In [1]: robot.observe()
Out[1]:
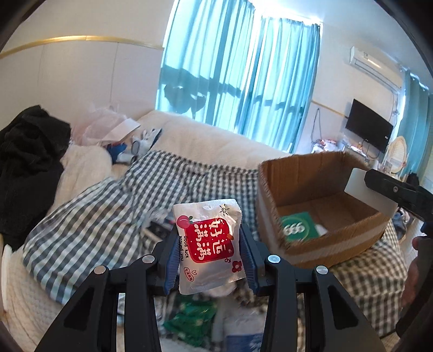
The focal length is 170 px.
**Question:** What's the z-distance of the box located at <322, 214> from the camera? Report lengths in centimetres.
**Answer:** Approximately 36.4 centimeters.

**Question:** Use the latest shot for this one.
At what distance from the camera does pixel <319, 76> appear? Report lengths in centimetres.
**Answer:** Approximately 143.6 centimeters.

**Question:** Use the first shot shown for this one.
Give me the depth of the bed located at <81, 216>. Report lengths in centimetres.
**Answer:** Approximately 22.6 centimeters.

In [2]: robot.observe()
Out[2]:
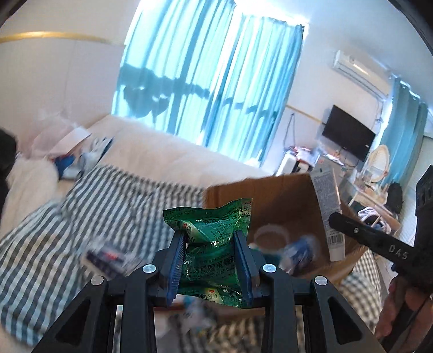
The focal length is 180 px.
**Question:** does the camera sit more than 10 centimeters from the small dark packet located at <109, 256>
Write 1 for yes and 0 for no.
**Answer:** 1

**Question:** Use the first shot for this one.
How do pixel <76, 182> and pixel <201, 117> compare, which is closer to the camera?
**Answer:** Pixel <76, 182>.

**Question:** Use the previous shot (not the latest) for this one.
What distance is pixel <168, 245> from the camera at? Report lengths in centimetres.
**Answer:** Approximately 8.7 centimeters.

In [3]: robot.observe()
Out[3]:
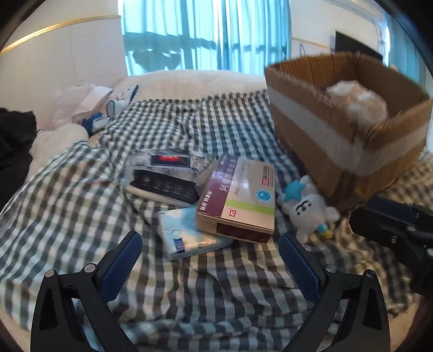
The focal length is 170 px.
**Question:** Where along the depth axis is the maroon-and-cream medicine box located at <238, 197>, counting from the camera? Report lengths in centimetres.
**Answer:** Approximately 16.1 centimeters.

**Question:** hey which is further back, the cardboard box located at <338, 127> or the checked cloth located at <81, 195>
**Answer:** The checked cloth.

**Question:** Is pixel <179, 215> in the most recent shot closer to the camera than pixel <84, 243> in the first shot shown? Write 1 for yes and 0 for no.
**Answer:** 1

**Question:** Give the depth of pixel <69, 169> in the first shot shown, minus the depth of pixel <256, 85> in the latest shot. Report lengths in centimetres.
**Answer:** -7.8 centimeters.

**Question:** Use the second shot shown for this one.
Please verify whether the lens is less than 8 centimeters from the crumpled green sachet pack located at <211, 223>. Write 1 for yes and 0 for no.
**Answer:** 0

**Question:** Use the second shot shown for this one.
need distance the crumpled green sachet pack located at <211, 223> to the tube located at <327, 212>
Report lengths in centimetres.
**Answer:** Approximately 15.6 centimeters.

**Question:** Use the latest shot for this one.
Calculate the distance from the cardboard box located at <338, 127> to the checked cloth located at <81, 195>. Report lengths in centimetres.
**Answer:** Approximately 26.8 centimeters.

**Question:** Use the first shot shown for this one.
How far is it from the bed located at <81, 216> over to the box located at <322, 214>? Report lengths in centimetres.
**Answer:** Approximately 54.0 centimeters.

